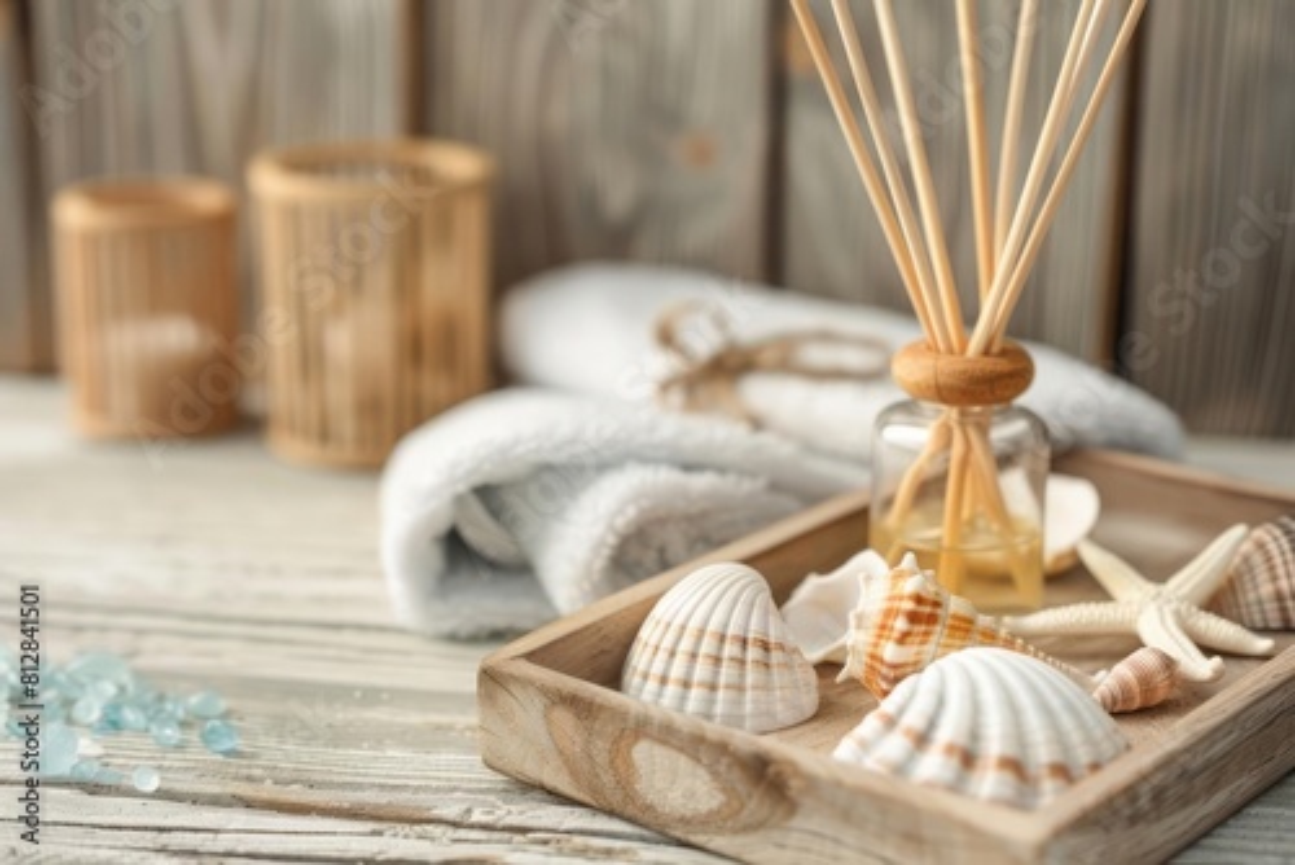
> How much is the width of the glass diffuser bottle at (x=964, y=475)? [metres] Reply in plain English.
For the glass diffuser bottle at (x=964, y=475), the width is 0.057 m.
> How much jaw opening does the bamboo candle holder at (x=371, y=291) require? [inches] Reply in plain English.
A gripper closing on the bamboo candle holder at (x=371, y=291) needs an opening of about 3.5 in.
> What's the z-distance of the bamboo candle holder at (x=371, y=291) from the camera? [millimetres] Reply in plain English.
Relative to the camera, the bamboo candle holder at (x=371, y=291) sits at a depth of 1207 mm.
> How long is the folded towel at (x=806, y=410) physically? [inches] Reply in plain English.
The estimate for the length of the folded towel at (x=806, y=410) is 10.6 in.
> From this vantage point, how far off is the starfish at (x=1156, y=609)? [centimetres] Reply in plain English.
From the lens, the starfish at (x=1156, y=609) is about 97.9 cm away.
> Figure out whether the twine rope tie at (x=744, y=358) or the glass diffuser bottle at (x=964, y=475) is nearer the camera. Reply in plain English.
Comparing the glass diffuser bottle at (x=964, y=475) with the twine rope tie at (x=744, y=358), the nearer to the camera is the glass diffuser bottle.
